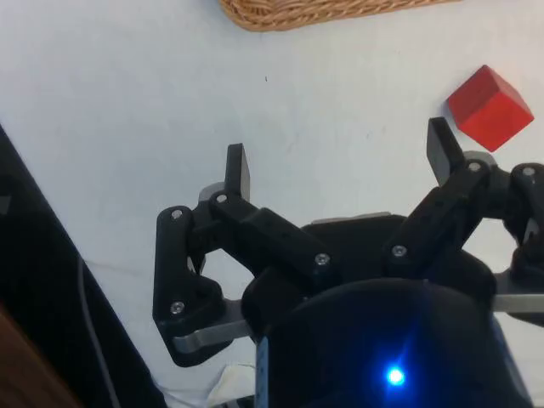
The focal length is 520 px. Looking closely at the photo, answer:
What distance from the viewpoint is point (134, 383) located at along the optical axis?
3.106ft

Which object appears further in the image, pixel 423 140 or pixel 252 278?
pixel 252 278

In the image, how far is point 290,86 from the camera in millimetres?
503

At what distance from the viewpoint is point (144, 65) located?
1.614 ft

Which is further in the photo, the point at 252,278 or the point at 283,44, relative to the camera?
the point at 252,278

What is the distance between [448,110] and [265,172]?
20.1cm

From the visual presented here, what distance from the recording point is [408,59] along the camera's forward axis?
1.582ft

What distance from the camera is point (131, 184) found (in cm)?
59.6

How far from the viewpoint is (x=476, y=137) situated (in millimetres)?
481

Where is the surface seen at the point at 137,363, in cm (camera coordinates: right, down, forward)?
(-22.7, 25.0, 86.7)

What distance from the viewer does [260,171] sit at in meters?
0.578

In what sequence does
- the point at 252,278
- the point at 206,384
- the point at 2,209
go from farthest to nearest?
the point at 2,209
the point at 206,384
the point at 252,278

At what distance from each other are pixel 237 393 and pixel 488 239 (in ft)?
1.655

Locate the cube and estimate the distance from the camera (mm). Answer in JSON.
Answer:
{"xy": [490, 107], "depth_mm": 459}

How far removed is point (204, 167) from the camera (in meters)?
0.576

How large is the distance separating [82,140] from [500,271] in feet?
1.774

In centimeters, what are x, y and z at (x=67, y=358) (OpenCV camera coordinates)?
(-39.1, 27.5, 98.9)

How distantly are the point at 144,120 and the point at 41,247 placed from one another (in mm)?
1422
